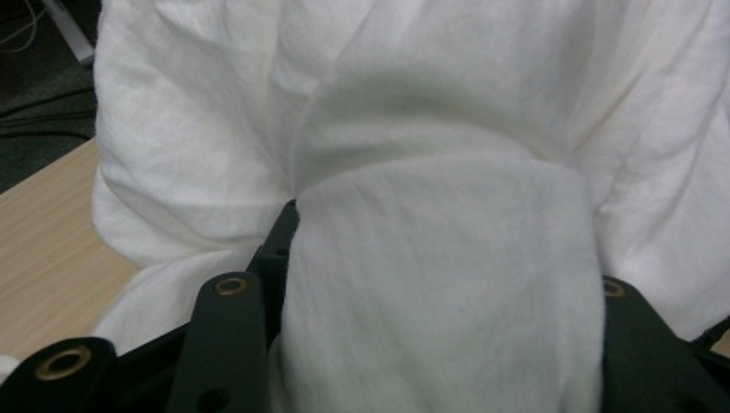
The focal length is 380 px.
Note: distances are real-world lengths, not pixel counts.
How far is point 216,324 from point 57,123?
62.11 inches

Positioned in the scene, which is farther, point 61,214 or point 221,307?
point 61,214

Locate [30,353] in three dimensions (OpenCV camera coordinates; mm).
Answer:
(-247, 108, 274)

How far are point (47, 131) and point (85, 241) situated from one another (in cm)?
124.9

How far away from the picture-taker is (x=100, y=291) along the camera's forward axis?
11.55 inches

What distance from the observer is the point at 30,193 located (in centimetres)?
34.4

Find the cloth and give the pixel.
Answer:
[439,284]

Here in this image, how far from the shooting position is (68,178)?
350 millimetres

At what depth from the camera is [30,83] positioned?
1.340 meters

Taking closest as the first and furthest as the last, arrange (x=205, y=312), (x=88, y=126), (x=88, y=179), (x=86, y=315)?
(x=205, y=312) < (x=86, y=315) < (x=88, y=179) < (x=88, y=126)

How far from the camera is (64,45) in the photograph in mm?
1437

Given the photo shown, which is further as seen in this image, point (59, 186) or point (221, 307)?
point (59, 186)

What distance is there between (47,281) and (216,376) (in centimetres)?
34.3

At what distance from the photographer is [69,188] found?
34.4 cm

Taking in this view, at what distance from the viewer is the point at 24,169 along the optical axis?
115.2 cm

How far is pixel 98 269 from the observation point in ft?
0.993

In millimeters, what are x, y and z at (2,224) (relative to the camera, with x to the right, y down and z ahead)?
(-322, 16, 330)

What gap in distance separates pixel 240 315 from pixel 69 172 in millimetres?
390
